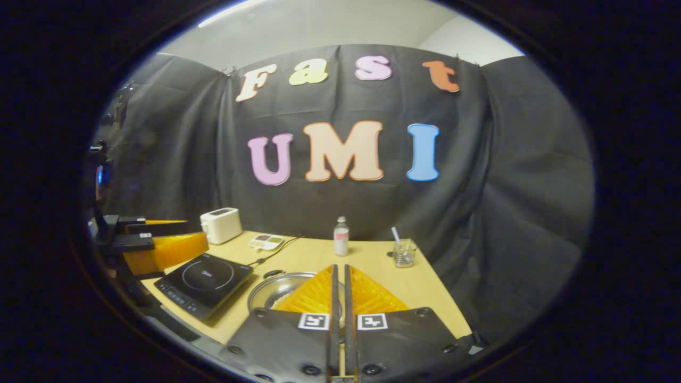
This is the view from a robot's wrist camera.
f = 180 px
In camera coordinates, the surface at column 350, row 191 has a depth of 83 cm.
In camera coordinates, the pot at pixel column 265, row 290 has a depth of 38 cm.
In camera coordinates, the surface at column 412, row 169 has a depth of 76 cm.
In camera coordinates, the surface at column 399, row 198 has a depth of 81 cm.
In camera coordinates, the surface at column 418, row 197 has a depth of 79 cm.
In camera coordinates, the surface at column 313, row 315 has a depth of 6 cm.
